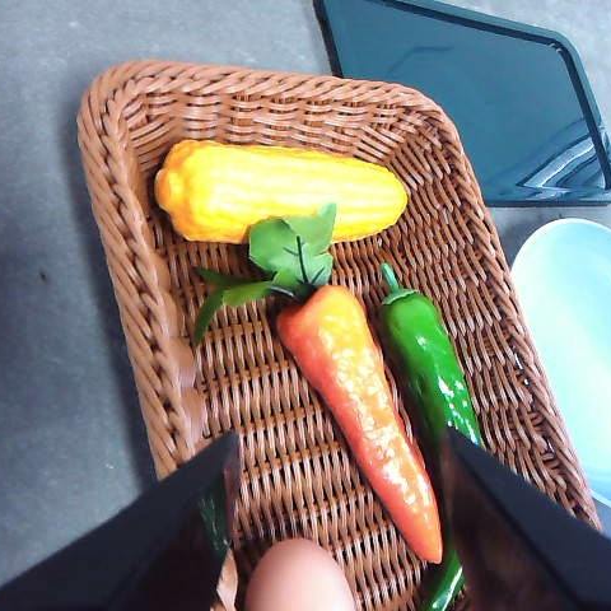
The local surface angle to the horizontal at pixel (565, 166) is 1°.
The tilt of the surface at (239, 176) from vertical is 76°.
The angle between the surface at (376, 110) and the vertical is 18°.
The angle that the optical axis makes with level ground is 58°.
